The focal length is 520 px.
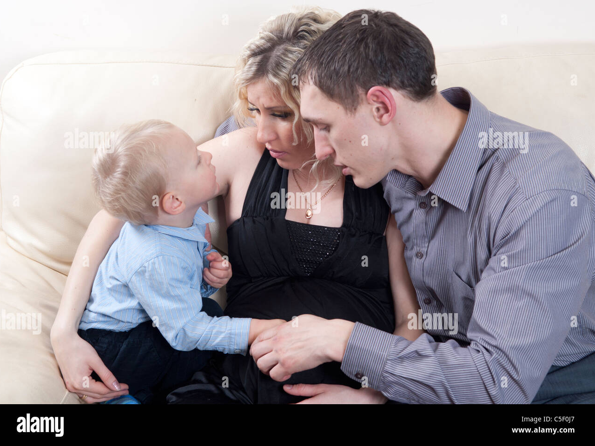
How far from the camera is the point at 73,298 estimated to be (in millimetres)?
1287

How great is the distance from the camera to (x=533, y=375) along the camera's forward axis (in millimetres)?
1002

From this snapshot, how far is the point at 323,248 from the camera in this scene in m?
1.40

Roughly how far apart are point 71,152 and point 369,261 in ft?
3.05

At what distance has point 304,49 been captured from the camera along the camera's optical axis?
1340 millimetres

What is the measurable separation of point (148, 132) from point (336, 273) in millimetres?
611

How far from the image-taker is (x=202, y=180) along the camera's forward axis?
4.06ft

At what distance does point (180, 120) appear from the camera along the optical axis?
155 centimetres

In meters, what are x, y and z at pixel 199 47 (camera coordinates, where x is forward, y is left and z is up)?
(1.81, 0.34, 0.62)

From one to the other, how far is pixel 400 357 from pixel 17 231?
122 cm

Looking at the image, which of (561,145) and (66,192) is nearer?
(561,145)

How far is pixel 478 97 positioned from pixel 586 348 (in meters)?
0.74

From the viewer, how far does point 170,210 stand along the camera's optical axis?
1.20 metres

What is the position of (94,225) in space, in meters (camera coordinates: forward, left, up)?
(1.42, 0.56, -0.01)

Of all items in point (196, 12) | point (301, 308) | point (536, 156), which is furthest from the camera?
point (196, 12)

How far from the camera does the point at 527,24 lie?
170 cm

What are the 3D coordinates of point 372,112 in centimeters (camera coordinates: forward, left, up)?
(113, -16, 24)

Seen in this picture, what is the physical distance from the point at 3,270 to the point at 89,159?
0.41 metres

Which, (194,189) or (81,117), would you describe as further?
(81,117)

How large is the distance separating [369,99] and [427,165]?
236mm

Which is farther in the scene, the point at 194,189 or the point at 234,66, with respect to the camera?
the point at 234,66

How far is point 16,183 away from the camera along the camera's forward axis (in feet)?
5.11

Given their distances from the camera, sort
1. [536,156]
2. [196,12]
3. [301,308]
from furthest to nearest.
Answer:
1. [196,12]
2. [301,308]
3. [536,156]
